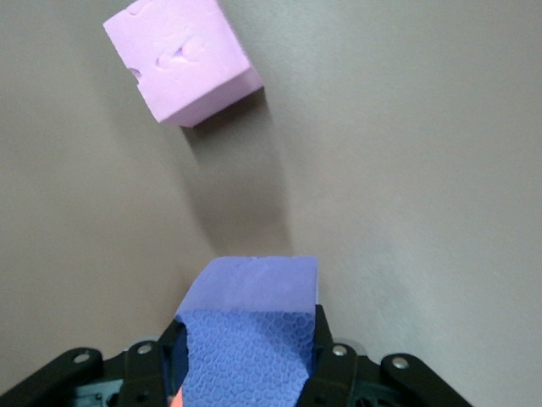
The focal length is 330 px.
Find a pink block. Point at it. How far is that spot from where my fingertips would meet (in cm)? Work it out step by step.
Where the fingertips would meet: at (253, 331), depth ≈ 16.4 cm
Pink block: at (183, 52), depth ≈ 17.7 cm
Forward = object depth − fingertip depth = 17.7 − 16.4 = 1.3 cm
Right of the fingertips ≈ -3.9 cm
Down from the fingertips ≈ -14.6 cm
Distance = √(forward² + right² + down²) = √(1.3² + (-3.9)² + (-14.6)²) = 15.2 cm
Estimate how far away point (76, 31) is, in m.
0.237
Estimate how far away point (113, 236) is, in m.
0.268
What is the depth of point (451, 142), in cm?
22.7
